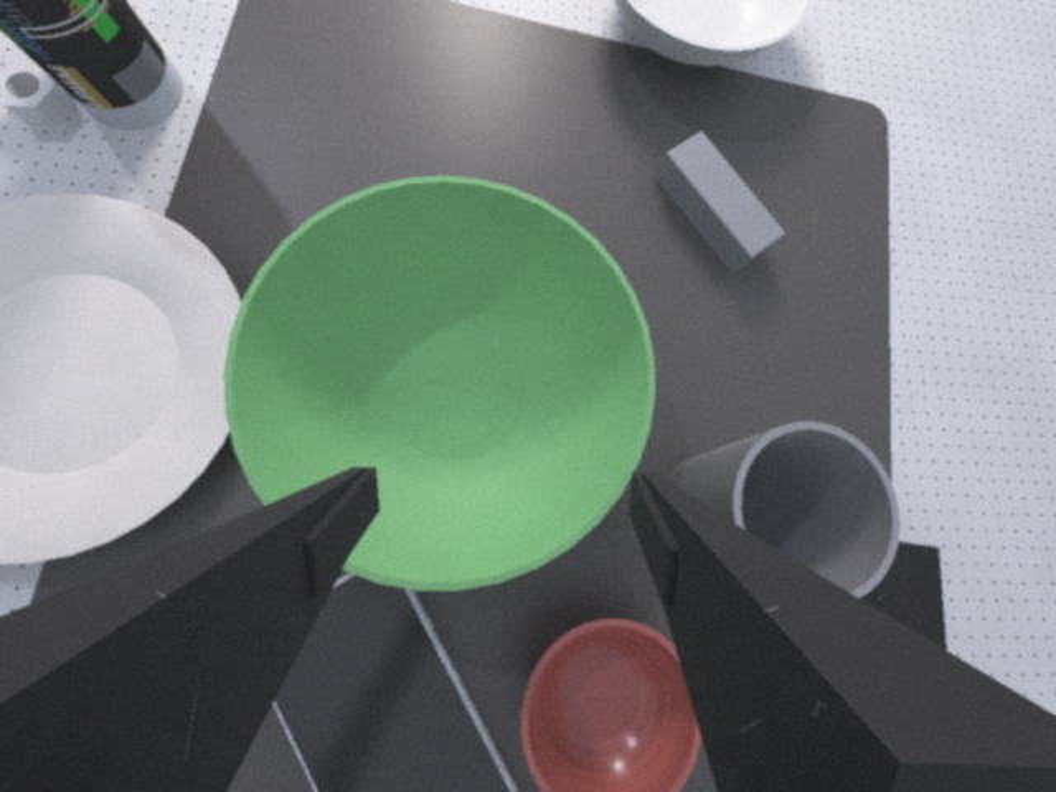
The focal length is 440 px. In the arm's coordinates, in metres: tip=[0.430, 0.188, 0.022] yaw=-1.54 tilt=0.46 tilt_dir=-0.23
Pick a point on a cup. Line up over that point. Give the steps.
Cup: pixel (804, 499)
Going straight down, the gripper lands at: (492, 484)
Gap right in the picture ≈ 0.143 m
Gap up in the picture ≈ -0.003 m
Picture right, in the arm's axes = (cos(yaw), sin(yaw)) = (cos(-1.54), sin(-1.54)) = (0.031, -1.000)
Picture up, in the arm's axes = (-sin(yaw), cos(yaw)) = (1.000, 0.031)
Move = gap right × picture right + gap up × picture up = 0.143 × (0.031, -1.000) + (-0.003) × (1.000, 0.031) = (0.001, -0.143) m
Target = tip + move = (0.430, 0.188) + (0.001, -0.143) = (0.431, 0.045) m
Distance to move = √(0.001² + (-0.143)²) = 0.143 m
Lined up before the move (within 0.02 m)? 0.143 ≥ 0.02, so no
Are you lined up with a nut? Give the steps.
Nut: pixel (38, 106)
Going straight down, the gripper lands at: (492, 484)
Gap right in the picture ≈ -0.246 m
Gap up in the picture ≈ 0.192 m
Picture right, in the arm's axes = (cos(yaw), sin(yaw)) = (cos(-1.54), sin(-1.54)) = (0.031, -1.000)
Picture up, in the arm's axes = (-sin(yaw), cos(yaw)) = (1.000, 0.031)
Move = gap right × picture right + gap up × picture up = -0.246 × (0.031, -1.000) + 0.192 × (1.000, 0.031) = (0.184, 0.252) m
Target = tip + move = (0.430, 0.188) + (0.184, 0.252) = (0.614, 0.440) m
Distance to move = √(0.184² + 0.252²) = 0.312 m
Lined up (within 0.02 m)? 0.312 ≥ 0.02, so no
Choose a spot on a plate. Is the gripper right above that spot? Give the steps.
Plate: pixel (103, 370)
Going straight down, the gripper lands at: (492, 484)
Gap right in the picture ≈ -0.196 m
Gap up in the picture ≈ 0.052 m
Picture right, in the arm's axes = (cos(yaw), sin(yaw)) = (cos(-1.54), sin(-1.54)) = (0.031, -1.000)
Picture up, in the arm's axes = (-sin(yaw), cos(yaw)) = (1.000, 0.031)
Move = gap right × picture right + gap up × picture up = -0.196 × (0.031, -1.000) + 0.052 × (1.000, 0.031) = (0.046, 0.198) m
Target = tip + move = (0.430, 0.188) + (0.046, 0.198) = (0.476, 0.386) m
Distance to move = √(0.046² + 0.198²) = 0.203 m
Lined up (within 0.02 m)? 0.203 ≥ 0.02, so no
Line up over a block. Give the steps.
Block: pixel (716, 202)
Going straight down, the gripper lands at: (492, 484)
Gap right in the picture ≈ 0.124 m
Gap up in the picture ≈ 0.165 m
Picture right, in the arm's axes = (cos(yaw), sin(yaw)) = (cos(-1.54), sin(-1.54)) = (0.031, -1.000)
Picture up, in the arm's axes = (-sin(yaw), cos(yaw)) = (1.000, 0.031)
Move = gap right × picture right + gap up × picture up = 0.124 × (0.031, -1.000) + 0.165 × (1.000, 0.031) = (0.169, -0.119) m
Target = tip + move = (0.430, 0.188) + (0.169, -0.119) = (0.599, 0.069) m
Distance to move = √(0.169² + (-0.119)²) = 0.207 m
Lined up before the move (within 0.02 m)? 0.207 ≥ 0.02, so no
